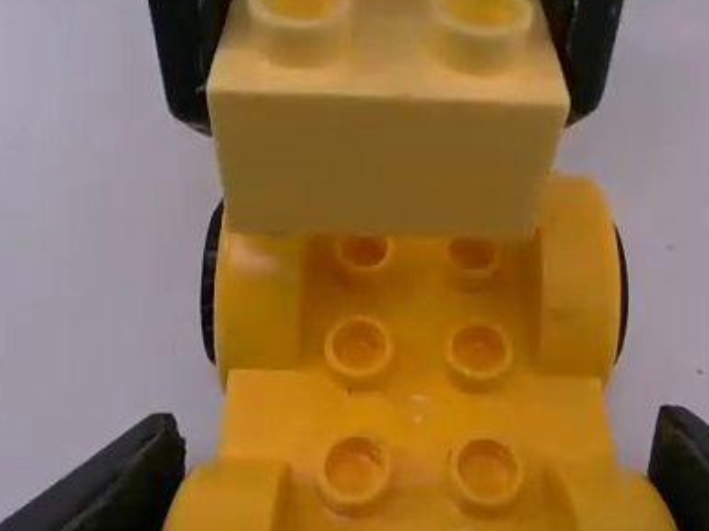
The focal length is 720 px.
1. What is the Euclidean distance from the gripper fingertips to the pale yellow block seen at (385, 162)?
4.3 cm
